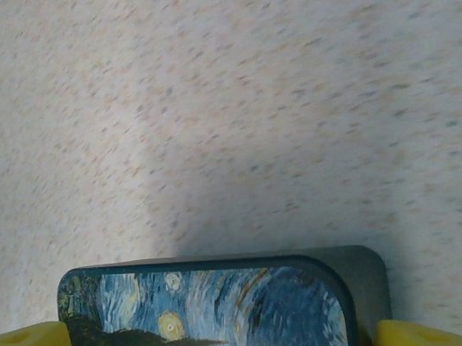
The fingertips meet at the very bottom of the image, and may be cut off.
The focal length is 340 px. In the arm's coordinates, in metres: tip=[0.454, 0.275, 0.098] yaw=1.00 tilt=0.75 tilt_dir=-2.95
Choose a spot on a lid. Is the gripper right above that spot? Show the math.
Lid: at (214, 338)
Spot straight below the gripper: (240, 327)
Error right in the image ≈ -0.010 m
Error up in the image ≈ -0.005 m
Image right, in the arm's axes = (cos(yaw), sin(yaw)) = (cos(1.00), sin(1.00)) = (0.540, 0.841)
Image up, in the arm's axes = (-sin(yaw), cos(yaw)) = (-0.841, 0.540)
Move = error right × image right + error up × image up = -0.010 × (0.540, 0.841) + (-0.005) × (-0.841, 0.540) = (-0.001, -0.011) m
New position = tip + move = (0.454, 0.275) + (-0.001, -0.011) = (0.453, 0.264) m
Length of the move = √((-0.001)² + (-0.011)²) = 0.011 m
Lined up (within 0.02 m)? 0.011 < 0.02, so yes
